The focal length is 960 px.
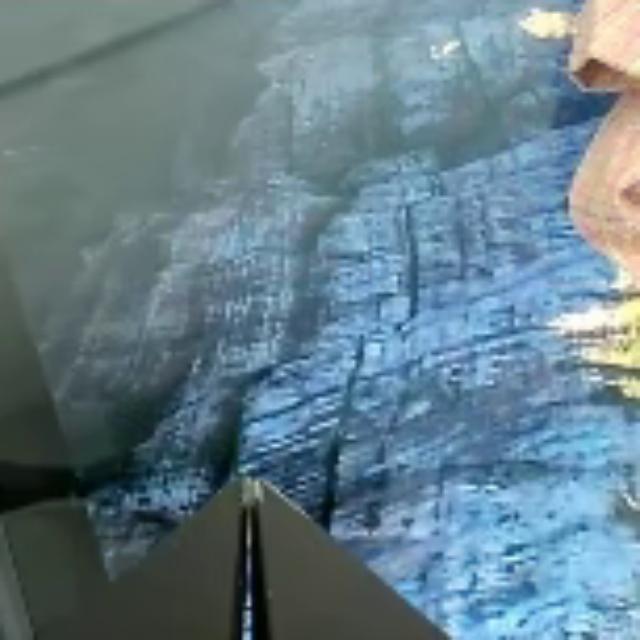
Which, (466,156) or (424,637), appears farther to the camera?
(466,156)

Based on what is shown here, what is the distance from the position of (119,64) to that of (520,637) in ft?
1.150

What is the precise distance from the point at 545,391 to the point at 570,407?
14 millimetres

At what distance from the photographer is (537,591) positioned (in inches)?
16.59

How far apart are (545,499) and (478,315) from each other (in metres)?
0.096

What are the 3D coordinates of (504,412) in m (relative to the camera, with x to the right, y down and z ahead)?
(0.087, 0.044, 0.459)

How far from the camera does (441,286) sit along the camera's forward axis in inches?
19.00

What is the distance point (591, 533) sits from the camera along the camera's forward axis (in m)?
0.434

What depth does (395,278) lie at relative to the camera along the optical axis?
477 millimetres

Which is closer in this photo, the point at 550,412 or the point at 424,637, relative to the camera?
the point at 424,637

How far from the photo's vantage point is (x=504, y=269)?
48.9 centimetres

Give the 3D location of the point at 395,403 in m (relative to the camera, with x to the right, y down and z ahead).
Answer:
(0.035, 0.040, 0.454)

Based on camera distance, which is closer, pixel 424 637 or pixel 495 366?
pixel 424 637

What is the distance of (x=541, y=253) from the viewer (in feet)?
1.613

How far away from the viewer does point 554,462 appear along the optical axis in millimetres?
449

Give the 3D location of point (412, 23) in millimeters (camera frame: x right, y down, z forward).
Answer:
(49, -161, 542)

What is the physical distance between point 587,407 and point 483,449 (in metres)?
0.054

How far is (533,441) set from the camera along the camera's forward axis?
45.4 centimetres

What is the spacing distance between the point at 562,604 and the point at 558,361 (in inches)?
4.55

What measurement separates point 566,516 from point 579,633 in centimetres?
5.2

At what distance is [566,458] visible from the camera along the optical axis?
0.450 m
